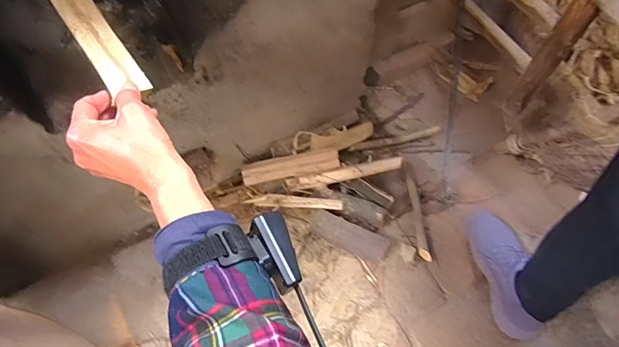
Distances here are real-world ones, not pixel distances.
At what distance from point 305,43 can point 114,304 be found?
61.8cm

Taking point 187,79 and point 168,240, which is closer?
point 168,240

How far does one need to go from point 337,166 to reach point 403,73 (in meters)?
0.357

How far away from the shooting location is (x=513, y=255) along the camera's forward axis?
717 millimetres

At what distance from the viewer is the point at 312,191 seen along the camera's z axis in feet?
2.564

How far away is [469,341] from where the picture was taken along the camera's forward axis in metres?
0.722

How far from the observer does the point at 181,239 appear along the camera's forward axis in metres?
0.284

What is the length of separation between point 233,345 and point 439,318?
610 millimetres

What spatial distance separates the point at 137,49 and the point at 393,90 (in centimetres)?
60.6

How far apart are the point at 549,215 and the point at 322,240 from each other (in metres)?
0.502

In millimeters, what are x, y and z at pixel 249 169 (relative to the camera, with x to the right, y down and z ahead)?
(-122, -8, 774)

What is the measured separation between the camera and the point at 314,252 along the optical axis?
2.570 feet

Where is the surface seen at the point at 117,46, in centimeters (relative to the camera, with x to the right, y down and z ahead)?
(-20.0, -13.3, 39.5)

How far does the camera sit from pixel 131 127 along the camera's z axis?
0.319 metres

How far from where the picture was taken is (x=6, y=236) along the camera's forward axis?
61.2cm

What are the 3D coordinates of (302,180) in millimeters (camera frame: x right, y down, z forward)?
(-14, 15, 782)

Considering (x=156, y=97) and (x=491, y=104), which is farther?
(x=491, y=104)

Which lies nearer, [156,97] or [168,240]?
[168,240]

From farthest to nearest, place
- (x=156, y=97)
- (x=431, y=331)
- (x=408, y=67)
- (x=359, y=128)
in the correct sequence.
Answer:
(x=408, y=67), (x=359, y=128), (x=431, y=331), (x=156, y=97)

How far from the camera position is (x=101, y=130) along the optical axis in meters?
0.318

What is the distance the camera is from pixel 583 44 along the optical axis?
738mm

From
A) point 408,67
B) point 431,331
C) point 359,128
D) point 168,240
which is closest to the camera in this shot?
point 168,240

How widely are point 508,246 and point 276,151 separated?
1.635ft
